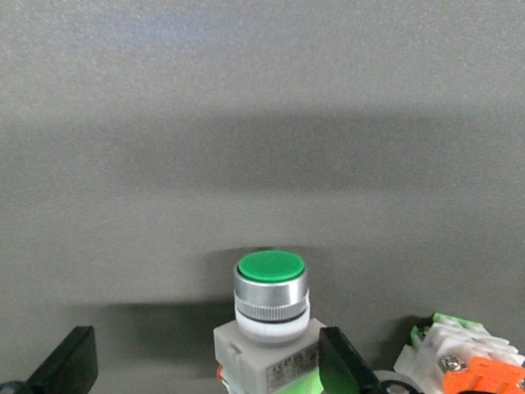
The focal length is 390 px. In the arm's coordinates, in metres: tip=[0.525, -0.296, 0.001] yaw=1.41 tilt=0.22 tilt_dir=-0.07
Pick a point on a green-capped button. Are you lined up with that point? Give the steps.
Green-capped button: at (270, 346)
Going straight down, the gripper lands at: (210, 338)
Offset right in the image ≈ 0.024 m
Offset up in the image ≈ 0.017 m, after correcting for the viewing angle (in raw pixels, the point is below the landing spot)
Image right, in the arm's axes = (cos(yaw), sin(yaw)) = (cos(1.41), sin(1.41)) = (0.160, 0.987)
Image up, in the arm's axes = (-sin(yaw), cos(yaw)) = (-0.987, 0.160)
Move = offset right × image right + offset up × image up = 0.024 × (0.160, 0.987) + 0.017 × (-0.987, 0.160) = (-0.013, 0.026) m
Target = tip + move = (0.525, -0.296) + (-0.013, 0.026) = (0.512, -0.270) m
Distance to move = √((-0.013)² + 0.026²) = 0.029 m
Lined up (within 0.02 m)? 0.029 ≥ 0.02, so no
